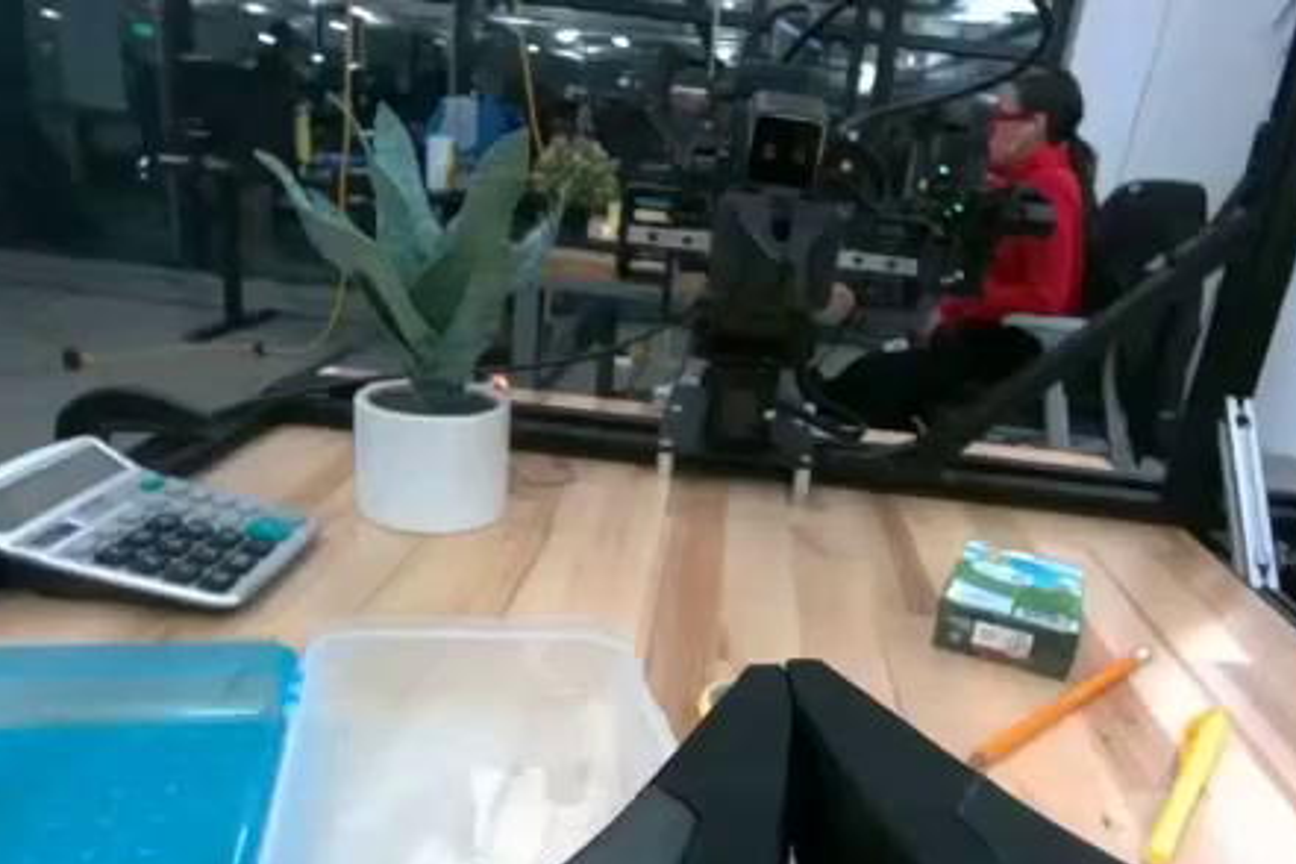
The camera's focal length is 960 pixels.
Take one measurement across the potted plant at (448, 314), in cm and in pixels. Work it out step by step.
Real span ≈ 25.9 cm
Endpoints: (391, 114), (503, 503)
Span in pixels = √((503 - 391)² + (503 - 114)²) = 405 px
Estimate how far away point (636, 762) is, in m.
0.38
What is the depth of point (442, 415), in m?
0.58
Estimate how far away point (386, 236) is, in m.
0.55
